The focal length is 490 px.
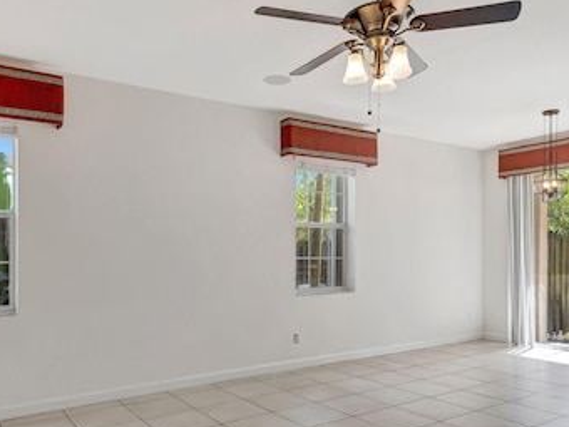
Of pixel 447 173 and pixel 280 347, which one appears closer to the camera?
pixel 280 347

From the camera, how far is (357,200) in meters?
5.91

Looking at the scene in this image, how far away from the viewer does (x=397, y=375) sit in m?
5.02

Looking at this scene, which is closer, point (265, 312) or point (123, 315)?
point (123, 315)

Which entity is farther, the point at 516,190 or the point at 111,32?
the point at 516,190

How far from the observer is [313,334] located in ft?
17.8

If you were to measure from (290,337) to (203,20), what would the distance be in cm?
329

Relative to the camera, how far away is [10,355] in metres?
3.72

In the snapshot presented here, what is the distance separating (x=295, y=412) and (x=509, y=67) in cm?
323

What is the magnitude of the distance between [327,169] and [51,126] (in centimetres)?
290

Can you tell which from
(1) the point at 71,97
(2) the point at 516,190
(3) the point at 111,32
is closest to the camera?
(3) the point at 111,32

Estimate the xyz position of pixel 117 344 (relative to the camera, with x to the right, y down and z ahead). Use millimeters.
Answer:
(-1440, 1133, 4190)

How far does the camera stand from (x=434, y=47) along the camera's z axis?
3.65m

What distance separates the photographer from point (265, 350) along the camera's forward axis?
503cm

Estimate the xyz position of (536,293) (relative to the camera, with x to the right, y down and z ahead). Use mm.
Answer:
(3370, 1090, 6642)

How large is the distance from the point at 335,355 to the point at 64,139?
3586 millimetres

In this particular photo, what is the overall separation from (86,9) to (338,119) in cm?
317

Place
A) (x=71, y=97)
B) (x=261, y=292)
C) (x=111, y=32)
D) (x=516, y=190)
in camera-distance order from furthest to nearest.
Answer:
(x=516, y=190)
(x=261, y=292)
(x=71, y=97)
(x=111, y=32)

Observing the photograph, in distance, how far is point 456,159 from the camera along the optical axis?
22.9ft

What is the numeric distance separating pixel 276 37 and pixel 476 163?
15.5ft

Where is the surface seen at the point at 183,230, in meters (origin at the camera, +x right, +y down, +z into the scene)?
(-0.95, 0.16, 4.61)

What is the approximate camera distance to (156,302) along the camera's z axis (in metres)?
4.41

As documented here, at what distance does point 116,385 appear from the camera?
417 cm
